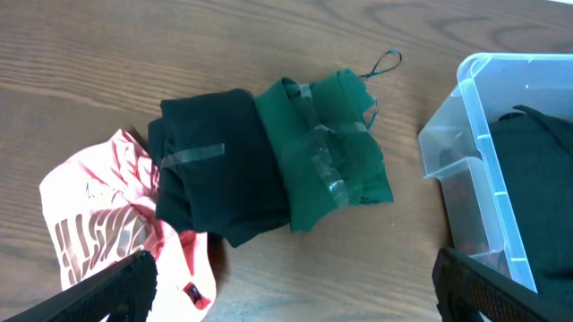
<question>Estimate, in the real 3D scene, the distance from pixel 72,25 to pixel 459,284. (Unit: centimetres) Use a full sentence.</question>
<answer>Taking depth into account, pixel 72,25 and pixel 459,284 are 55.2cm apart.</answer>
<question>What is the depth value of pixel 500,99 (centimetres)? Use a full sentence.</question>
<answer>Pixel 500,99 lies at roughly 34.0cm from the camera.</answer>
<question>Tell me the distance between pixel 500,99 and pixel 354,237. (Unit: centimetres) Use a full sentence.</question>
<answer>The direct distance between pixel 500,99 and pixel 354,237 works out to 23.8cm.</answer>
